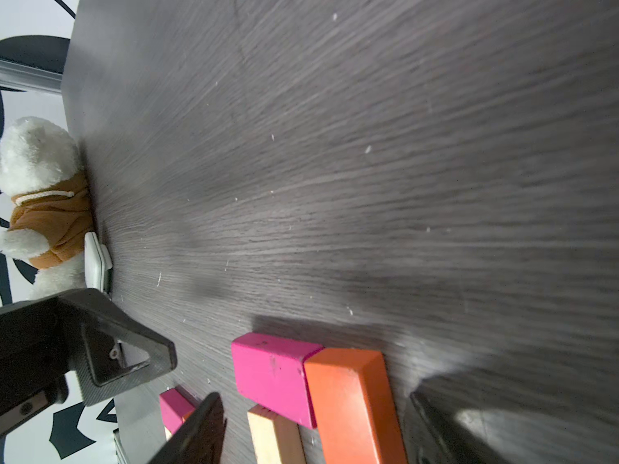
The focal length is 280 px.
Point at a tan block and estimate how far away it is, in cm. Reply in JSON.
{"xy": [278, 451], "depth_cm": 13.3}
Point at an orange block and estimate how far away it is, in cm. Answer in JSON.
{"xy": [360, 421], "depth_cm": 9.3}
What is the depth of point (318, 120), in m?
0.11
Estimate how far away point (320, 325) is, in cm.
12.2
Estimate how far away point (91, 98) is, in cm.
38.3
